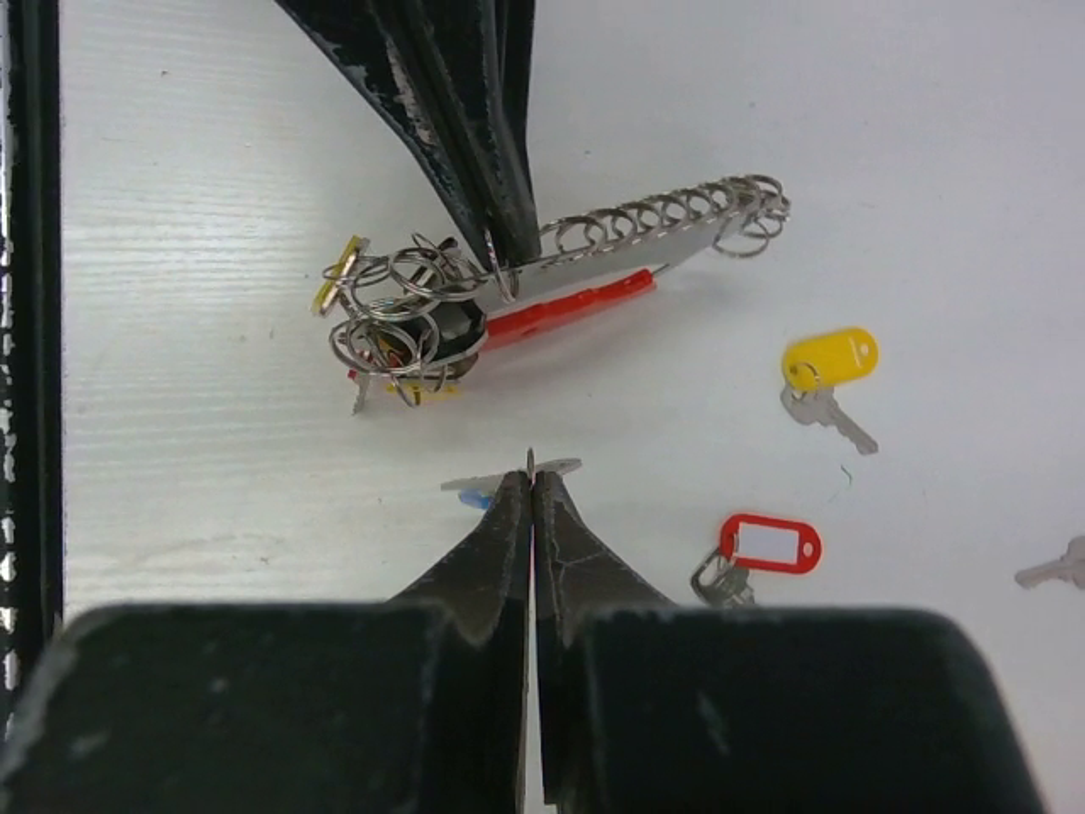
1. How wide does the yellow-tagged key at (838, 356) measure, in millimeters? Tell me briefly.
The physical width of the yellow-tagged key at (838, 356) comes out to 22 millimeters.
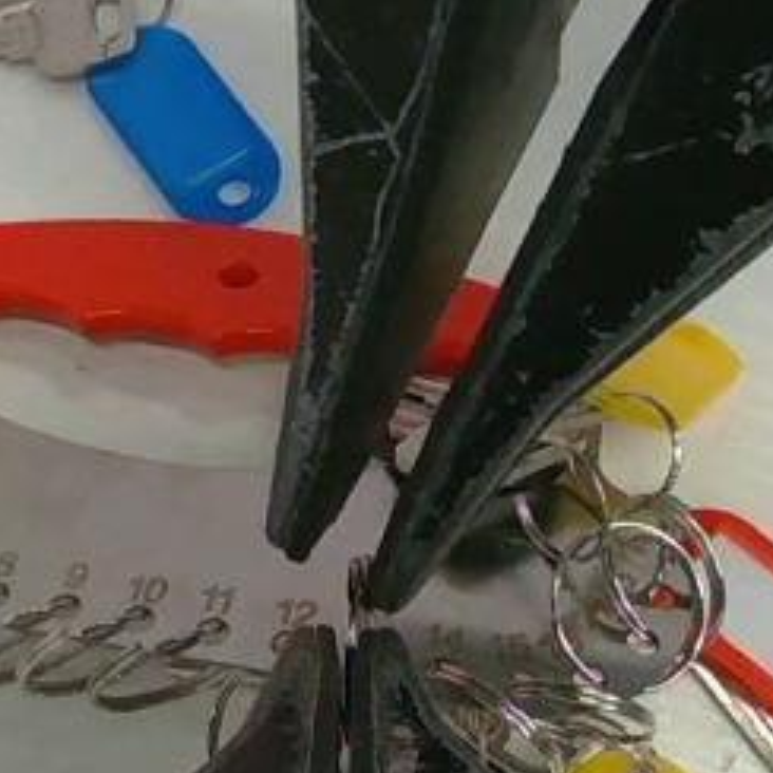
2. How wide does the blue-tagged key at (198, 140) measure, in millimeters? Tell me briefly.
The physical width of the blue-tagged key at (198, 140) comes out to 22 millimeters.
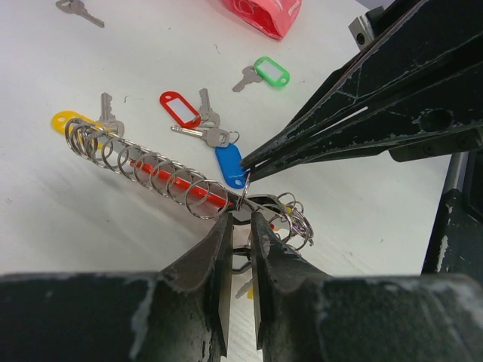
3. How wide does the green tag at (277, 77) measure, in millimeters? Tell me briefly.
The physical width of the green tag at (277, 77) comes out to 23 millimeters.
